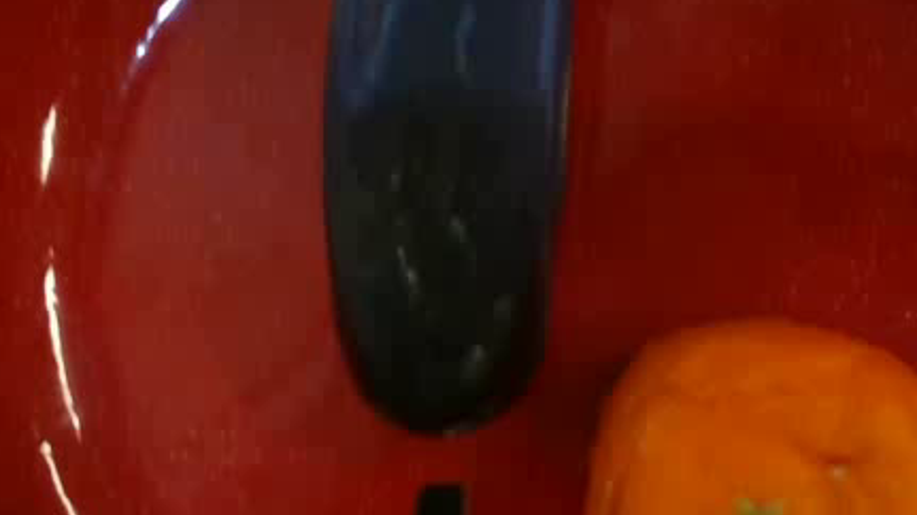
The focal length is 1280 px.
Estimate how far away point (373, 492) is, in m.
0.247
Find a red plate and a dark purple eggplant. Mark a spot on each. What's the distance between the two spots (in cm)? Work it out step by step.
Red plate: pixel (24, 318), depth ~ 25.1 cm
Dark purple eggplant: pixel (447, 103), depth ~ 19.5 cm
Gap in the image plane ~ 9.1 cm
Depth gap = 25.1 - 19.5 = 5.6 cm
Straight-line distance = sqrt(gap in the image plane**2 + depth gap**2) = sqrt(9.1**2 + 5.6**2) = 10.7 cm
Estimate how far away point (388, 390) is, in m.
0.206
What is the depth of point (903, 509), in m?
0.188
